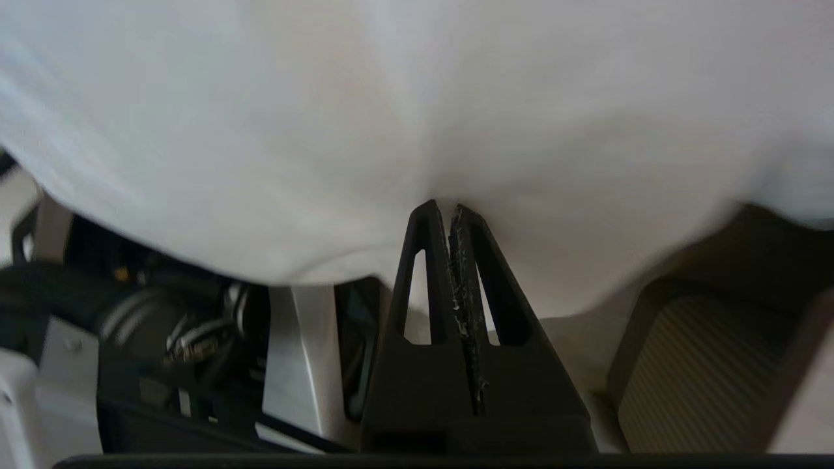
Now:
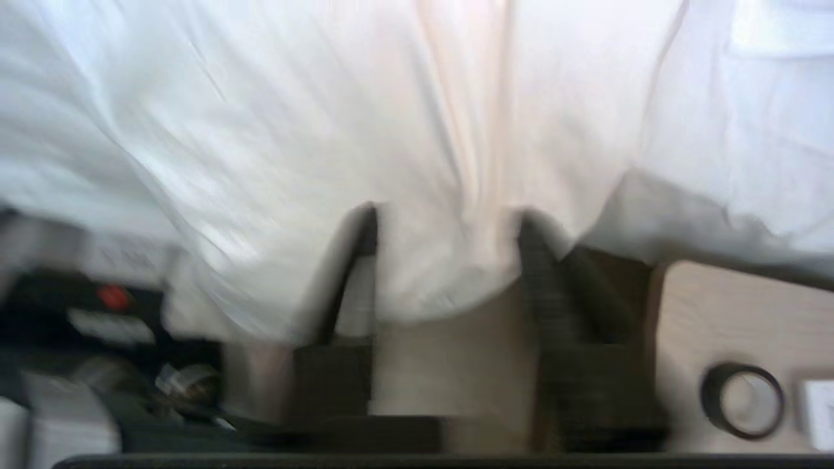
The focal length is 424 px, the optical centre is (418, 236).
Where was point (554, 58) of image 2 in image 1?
out of view
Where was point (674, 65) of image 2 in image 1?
out of view
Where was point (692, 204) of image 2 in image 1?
out of view
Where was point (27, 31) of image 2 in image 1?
out of view
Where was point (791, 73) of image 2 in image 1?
out of view
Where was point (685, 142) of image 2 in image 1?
out of view
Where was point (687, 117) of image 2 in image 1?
out of view
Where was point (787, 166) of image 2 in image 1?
out of view
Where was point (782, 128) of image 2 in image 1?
out of view
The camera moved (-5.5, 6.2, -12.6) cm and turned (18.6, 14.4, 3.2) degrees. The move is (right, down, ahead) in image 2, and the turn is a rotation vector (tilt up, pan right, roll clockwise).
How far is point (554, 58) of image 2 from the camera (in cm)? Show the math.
Match in image 1: out of view, so can't triangulate
Depth ≈ 23.9 cm
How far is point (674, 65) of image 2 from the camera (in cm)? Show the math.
Match in image 1: out of view, so can't triangulate
Depth ≈ 29.1 cm
